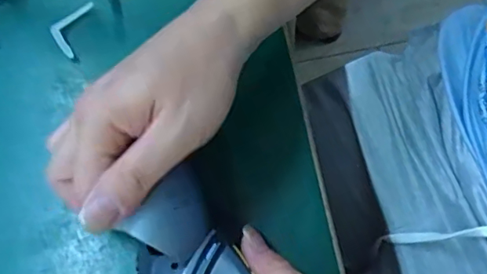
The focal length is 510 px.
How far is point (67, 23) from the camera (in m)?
0.38
